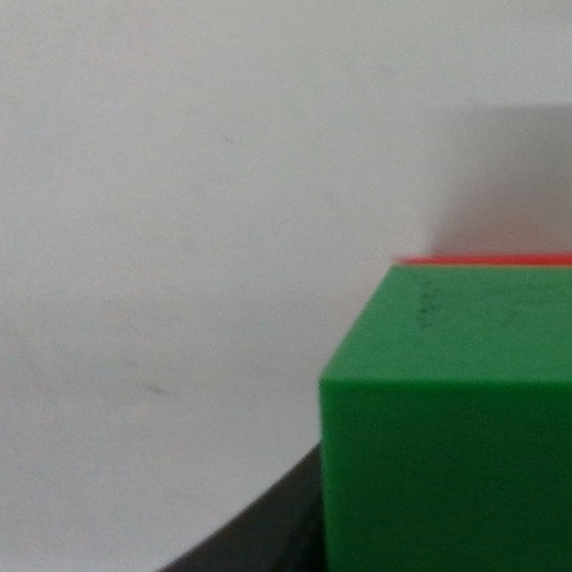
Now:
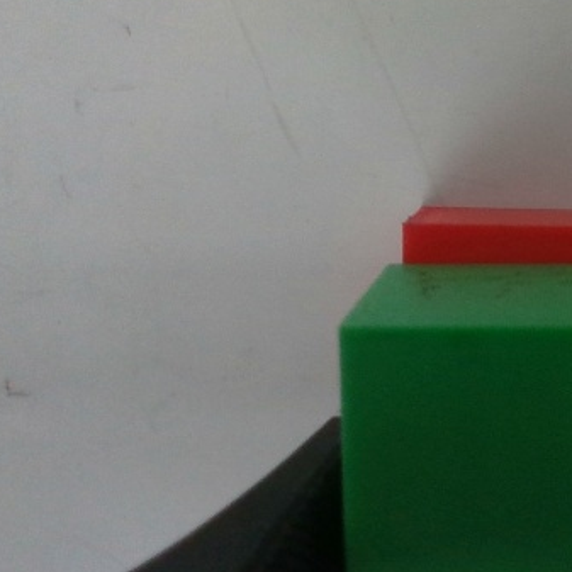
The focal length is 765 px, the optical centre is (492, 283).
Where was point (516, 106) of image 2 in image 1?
[488, 181]
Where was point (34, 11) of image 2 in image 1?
[168, 129]
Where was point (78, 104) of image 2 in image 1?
[196, 189]
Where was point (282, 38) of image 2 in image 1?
[329, 141]
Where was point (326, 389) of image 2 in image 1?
hidden
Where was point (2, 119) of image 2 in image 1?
[146, 200]
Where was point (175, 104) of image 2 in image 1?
[258, 187]
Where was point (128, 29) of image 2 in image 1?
[228, 139]
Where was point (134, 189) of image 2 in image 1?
[230, 245]
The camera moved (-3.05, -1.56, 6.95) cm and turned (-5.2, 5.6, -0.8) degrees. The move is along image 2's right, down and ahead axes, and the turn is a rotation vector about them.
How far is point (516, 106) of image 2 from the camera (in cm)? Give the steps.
Match in image 1: (488, 181)
Lens distortion: small
Without the rotation = (488, 181) rotated by (5.2, -5.6, 0.8) degrees = (414, 108)
Shift in x = 414 - 516 = -102 px
Pixels from centre = 414 - 492 = -78 px
Depth = (focal length · move right - pixels from centre · move ahead) / shift = (765 · (-3.05) - (-78) · 6.95) / (-102) = (-2333.25 - (-542.1)) / (-102) = -1791.15 / (-102) = 17.6 cm
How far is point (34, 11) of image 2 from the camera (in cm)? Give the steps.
Match in image 1: (168, 129)
Lens distortion: small
Without the rotation = (168, 129) rotated by (5.2, -5.6, 0.8) degrees = (69, 40)
Shift in x = 69 - 34 = 35 px
Pixels from centre = 69 - 492 = -423 px
Depth = (focal length · move right - pixels from centre · move ahead) / shift = (765 · (-3.05) - (-423) · 6.95) / 35 = (-2333.25 - (-2939.85)) / 35 = 606.6 / 35 = 17.3 cm
